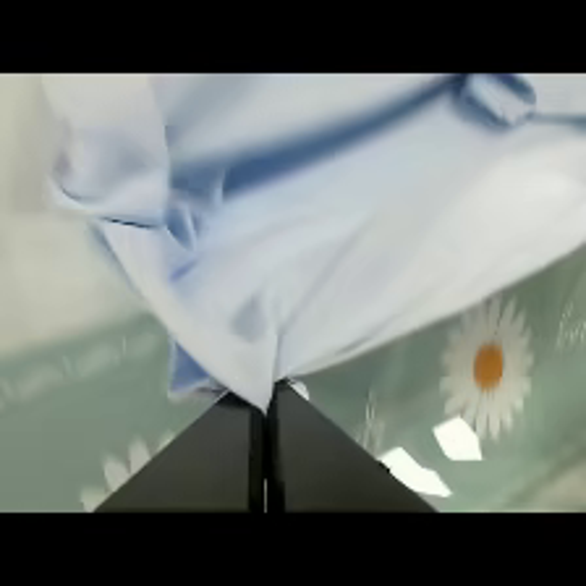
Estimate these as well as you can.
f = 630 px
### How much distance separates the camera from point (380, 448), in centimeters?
Point (380, 448) sits about 48.3 centimeters away.

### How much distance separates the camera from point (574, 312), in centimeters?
Point (574, 312) sits about 59.8 centimeters away.

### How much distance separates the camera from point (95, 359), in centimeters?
Point (95, 359) sits about 35.9 centimeters away.

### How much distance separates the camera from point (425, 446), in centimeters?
Point (425, 446) sits about 50.6 centimeters away.

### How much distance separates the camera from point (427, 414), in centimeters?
Point (427, 414) sits about 50.5 centimeters away.

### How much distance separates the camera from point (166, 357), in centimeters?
Point (166, 357) sits about 38.1 centimeters away.

